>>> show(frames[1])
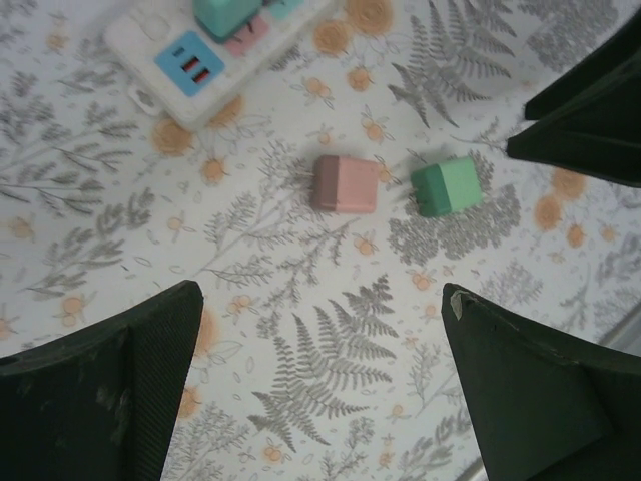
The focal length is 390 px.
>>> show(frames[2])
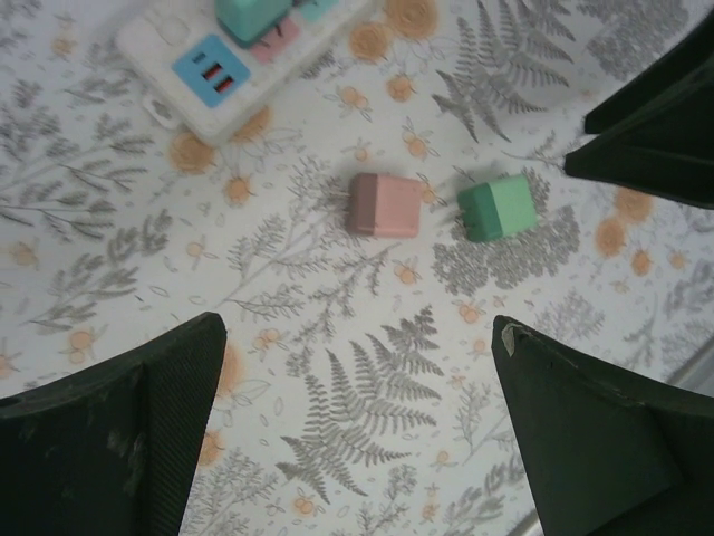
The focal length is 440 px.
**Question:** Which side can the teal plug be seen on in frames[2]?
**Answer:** right

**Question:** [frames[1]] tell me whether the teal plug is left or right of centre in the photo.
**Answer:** right

